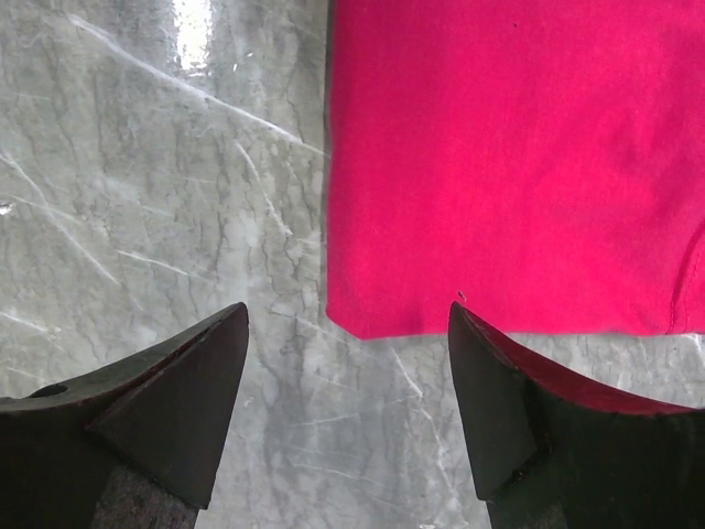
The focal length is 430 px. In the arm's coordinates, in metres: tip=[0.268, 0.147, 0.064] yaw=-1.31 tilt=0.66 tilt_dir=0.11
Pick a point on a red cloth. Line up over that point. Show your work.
Red cloth: at (518, 165)
Spot straight below the gripper: (337, 278)
Offset right in the picture ≈ 0.080 m
Offset up in the picture ≈ 0.050 m
Picture right, in the arm's axes = (cos(yaw), sin(yaw)) = (cos(-1.31), sin(-1.31)) = (0.258, -0.966)
Picture up, in the arm's axes = (-sin(yaw), cos(yaw)) = (0.966, 0.258)
Move = offset right × picture right + offset up × picture up = 0.080 × (0.258, -0.966) + 0.050 × (0.966, 0.258) = (0.069, -0.064) m
Target = tip + move = (0.268, 0.147) + (0.069, -0.064) = (0.337, 0.083) m
Distance to move = √(0.069² + (-0.064)²) = 0.094 m
Lined up before the move (within 0.02 m)? 0.094 ≥ 0.02, so no
